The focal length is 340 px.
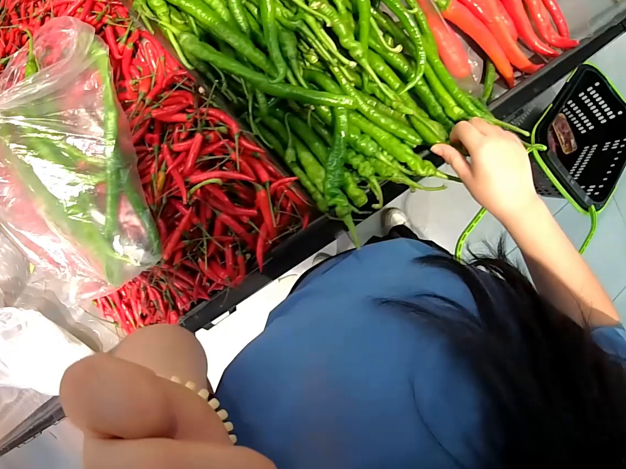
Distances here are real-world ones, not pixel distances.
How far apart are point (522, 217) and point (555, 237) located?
0.156 feet

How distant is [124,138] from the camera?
12.50 inches

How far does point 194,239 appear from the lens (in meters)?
0.404

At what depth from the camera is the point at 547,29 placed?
36.0cm

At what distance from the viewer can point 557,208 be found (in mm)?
1070

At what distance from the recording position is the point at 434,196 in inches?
50.11

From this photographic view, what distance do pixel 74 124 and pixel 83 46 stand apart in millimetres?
88

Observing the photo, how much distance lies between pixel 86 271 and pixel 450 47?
553mm

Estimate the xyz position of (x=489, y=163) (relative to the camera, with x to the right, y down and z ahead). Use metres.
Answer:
(0.176, -0.071, 0.300)

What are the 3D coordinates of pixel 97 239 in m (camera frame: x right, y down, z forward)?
(-0.232, 0.007, 0.311)

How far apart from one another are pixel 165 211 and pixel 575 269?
19.10 inches

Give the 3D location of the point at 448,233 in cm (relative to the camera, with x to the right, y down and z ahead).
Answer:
(53.7, -0.3, 126.9)

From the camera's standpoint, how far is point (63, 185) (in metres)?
0.265

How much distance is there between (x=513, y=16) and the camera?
14.02 inches

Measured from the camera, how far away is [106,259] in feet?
1.101

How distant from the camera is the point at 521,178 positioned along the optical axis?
296 millimetres
